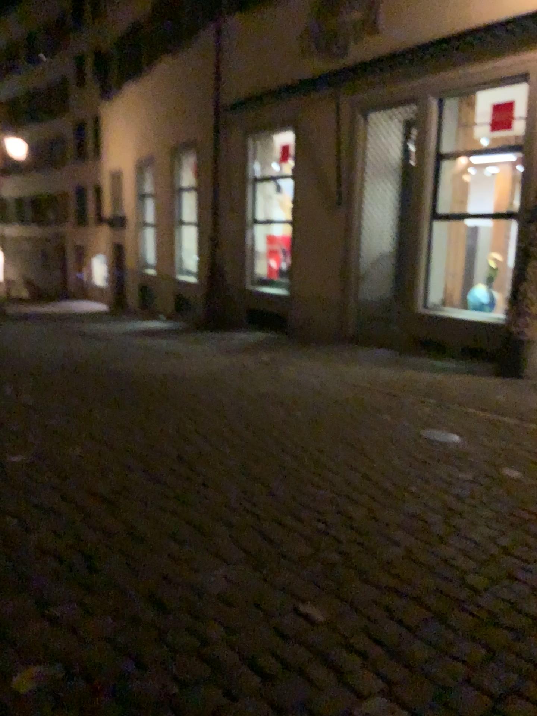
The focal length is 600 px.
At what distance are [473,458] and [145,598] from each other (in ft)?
9.12

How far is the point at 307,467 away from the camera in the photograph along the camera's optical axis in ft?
13.1

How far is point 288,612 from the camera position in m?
2.30

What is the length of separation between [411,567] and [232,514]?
3.14 feet

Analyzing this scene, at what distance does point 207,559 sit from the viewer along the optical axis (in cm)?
266

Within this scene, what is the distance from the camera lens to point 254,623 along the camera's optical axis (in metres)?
2.22

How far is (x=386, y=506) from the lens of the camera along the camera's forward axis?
134 inches

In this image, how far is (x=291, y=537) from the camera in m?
2.94

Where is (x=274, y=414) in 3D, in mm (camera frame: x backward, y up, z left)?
(-4895, -520, -55)

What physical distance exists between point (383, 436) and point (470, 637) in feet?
7.98

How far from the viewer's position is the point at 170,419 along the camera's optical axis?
4617mm

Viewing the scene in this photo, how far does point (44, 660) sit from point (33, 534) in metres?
0.92

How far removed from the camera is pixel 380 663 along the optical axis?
80.1 inches

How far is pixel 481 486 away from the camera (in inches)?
151

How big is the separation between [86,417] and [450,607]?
3.03 m

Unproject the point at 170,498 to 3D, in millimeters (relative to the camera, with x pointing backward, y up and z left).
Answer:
(-3322, -817, 535)

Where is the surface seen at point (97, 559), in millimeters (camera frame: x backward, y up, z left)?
(-2611, -909, 736)
